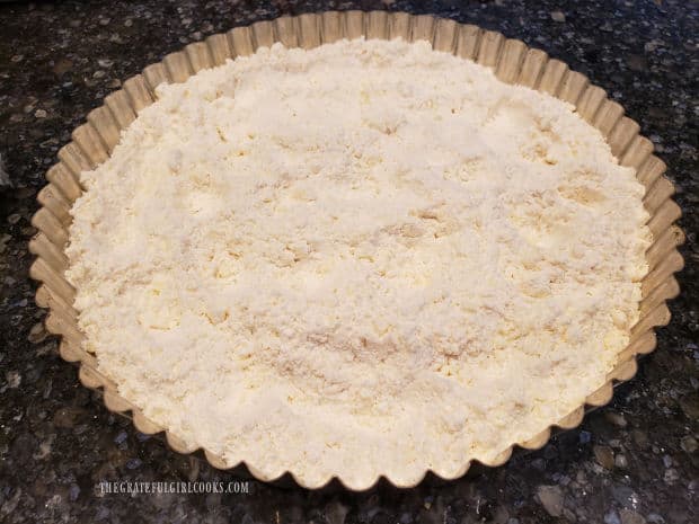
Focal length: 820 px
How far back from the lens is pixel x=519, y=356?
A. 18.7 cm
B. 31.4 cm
B
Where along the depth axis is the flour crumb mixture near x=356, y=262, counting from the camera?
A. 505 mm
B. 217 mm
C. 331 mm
C
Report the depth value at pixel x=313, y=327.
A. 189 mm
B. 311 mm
B
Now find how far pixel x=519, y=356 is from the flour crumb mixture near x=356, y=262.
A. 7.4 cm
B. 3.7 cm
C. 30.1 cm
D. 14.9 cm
A
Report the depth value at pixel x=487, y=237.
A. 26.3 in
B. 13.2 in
B
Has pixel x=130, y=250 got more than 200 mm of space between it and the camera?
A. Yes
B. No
A
